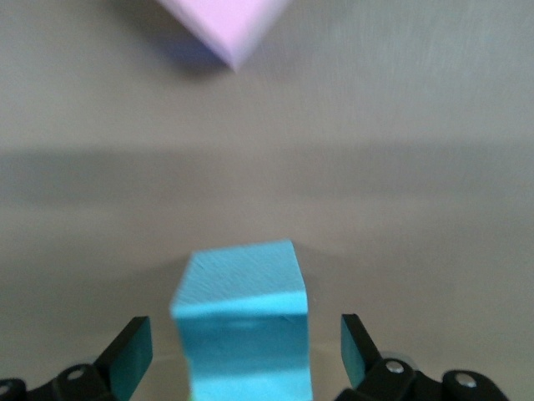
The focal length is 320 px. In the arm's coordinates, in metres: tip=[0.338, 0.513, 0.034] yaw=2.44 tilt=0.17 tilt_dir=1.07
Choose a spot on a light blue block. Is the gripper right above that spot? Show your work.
Light blue block: pixel (242, 312)
Where the gripper would land: (247, 319)
Offset right in the image ≈ -0.002 m
Offset up in the image ≈ 0.024 m
Image right, in the arm's axes = (cos(yaw), sin(yaw)) = (cos(2.44), sin(2.44)) = (-0.764, 0.645)
Image up, in the arm's axes = (-sin(yaw), cos(yaw)) = (-0.645, -0.764)
Move = offset right × image right + offset up × image up = -0.002 × (-0.764, 0.645) + 0.024 × (-0.645, -0.764) = (-0.014, -0.020) m
New position = tip + move = (0.338, 0.513) + (-0.014, -0.020) = (0.324, 0.493) m
Distance to move = √((-0.014)² + (-0.020)²) = 0.024 m
Lined up (within 0.02 m)? 0.024 ≥ 0.02, so no
